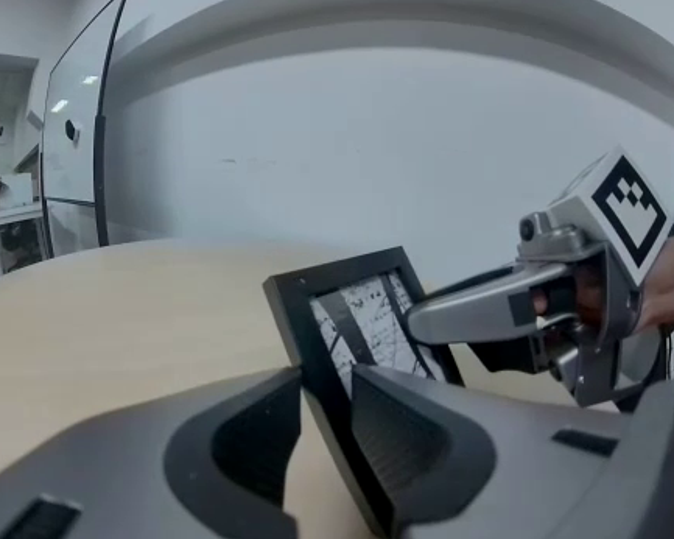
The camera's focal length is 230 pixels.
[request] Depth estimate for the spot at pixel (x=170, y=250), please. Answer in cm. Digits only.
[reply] 54.9
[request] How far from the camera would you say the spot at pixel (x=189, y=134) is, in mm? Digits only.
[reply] 765
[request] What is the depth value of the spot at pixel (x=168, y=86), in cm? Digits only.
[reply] 72.1
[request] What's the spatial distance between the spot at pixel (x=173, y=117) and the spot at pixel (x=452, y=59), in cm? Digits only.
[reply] 107.5
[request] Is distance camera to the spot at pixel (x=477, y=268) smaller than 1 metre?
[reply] yes
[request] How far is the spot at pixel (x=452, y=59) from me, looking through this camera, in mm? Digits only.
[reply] 458
